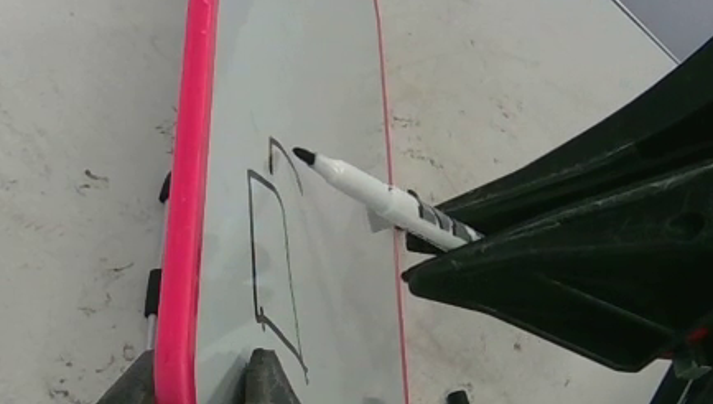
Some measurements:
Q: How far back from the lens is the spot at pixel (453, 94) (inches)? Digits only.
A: 23.5
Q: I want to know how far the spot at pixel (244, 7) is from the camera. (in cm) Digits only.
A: 18.1
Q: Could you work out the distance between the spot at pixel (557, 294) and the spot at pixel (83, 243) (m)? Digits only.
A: 0.253
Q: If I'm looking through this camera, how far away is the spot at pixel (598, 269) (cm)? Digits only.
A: 22.5
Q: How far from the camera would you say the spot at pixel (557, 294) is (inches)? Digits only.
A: 9.2
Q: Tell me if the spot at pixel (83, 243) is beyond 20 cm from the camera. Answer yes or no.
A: yes
